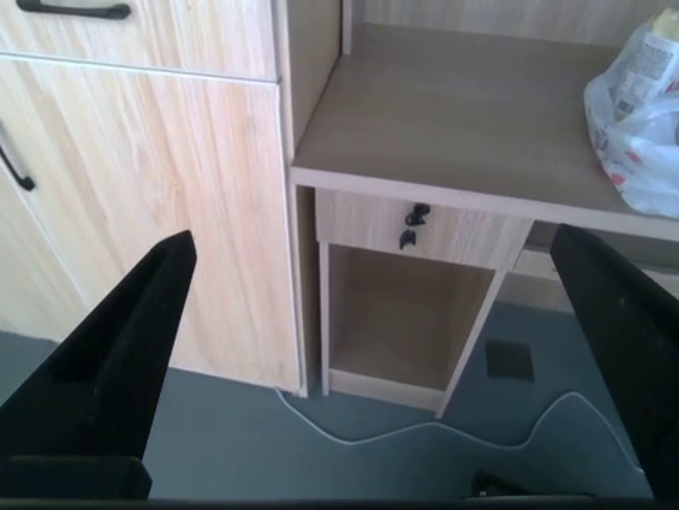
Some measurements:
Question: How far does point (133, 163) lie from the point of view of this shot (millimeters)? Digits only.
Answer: 598

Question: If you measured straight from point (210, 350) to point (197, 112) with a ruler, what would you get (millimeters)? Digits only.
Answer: 517

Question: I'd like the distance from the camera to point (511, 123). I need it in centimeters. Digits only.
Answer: 64.0

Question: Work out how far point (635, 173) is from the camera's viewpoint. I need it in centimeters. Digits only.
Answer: 51.7

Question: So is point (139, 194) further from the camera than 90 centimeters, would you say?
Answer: No.

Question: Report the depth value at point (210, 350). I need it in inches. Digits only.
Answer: 35.4

